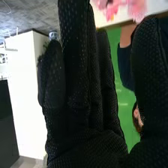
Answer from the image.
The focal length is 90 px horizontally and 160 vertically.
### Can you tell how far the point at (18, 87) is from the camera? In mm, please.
2721 mm

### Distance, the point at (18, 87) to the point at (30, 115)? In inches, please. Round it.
25 in

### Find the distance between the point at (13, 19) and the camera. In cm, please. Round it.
193 cm

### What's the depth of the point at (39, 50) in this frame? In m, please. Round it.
2.66 m

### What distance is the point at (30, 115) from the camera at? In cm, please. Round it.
274 cm

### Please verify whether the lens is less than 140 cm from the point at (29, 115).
no

